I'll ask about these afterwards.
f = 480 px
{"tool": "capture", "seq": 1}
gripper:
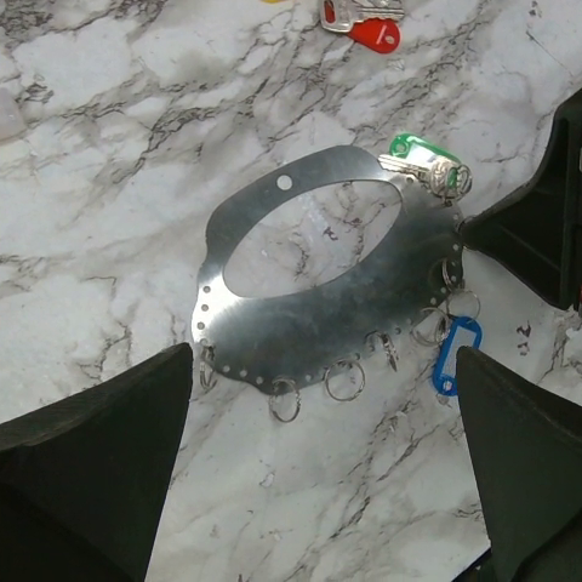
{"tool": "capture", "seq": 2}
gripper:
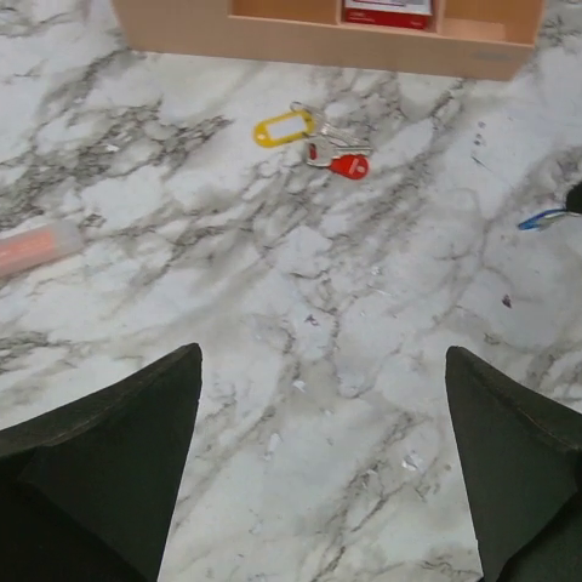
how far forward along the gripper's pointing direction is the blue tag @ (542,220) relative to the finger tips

approx. 9 inches

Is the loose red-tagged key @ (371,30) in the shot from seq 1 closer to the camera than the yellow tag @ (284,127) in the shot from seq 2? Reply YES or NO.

YES

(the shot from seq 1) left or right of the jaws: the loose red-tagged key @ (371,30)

right

